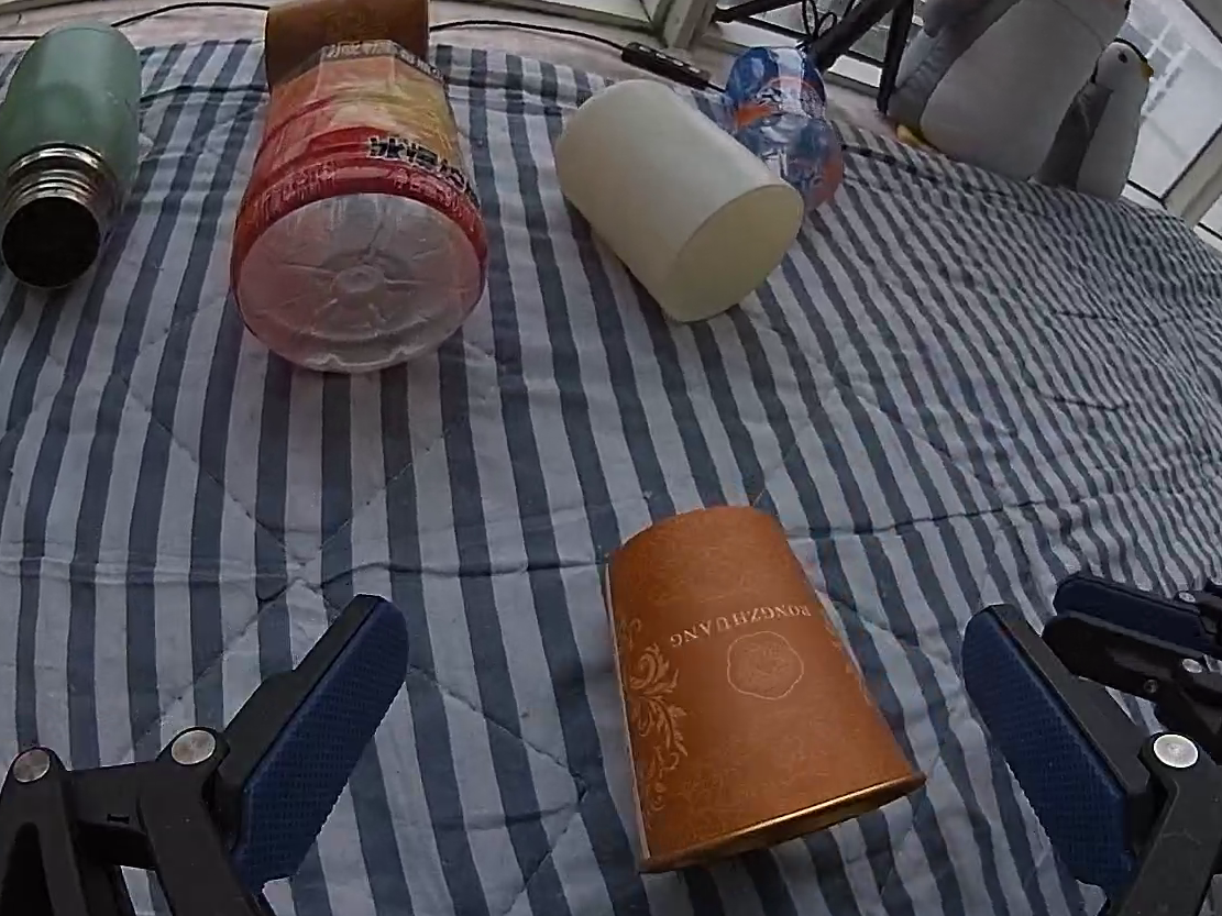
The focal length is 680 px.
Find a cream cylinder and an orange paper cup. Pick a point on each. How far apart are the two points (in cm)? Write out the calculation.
Cream cylinder: at (680, 200), depth ≈ 24.4 cm
Orange paper cup: at (759, 737), depth ≈ 13.1 cm
Difference in the image plane ≈ 14.7 cm
Depth difference = 24.4 - 13.1 = 11.3 cm
Straight-line distance = sqrt(difference in the image plane^2 + depth difference^2) = sqrt(14.7^2 + 11.3^2) = 18.5 cm
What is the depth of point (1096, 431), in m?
0.369
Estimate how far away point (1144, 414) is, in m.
0.412
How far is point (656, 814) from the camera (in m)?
0.129
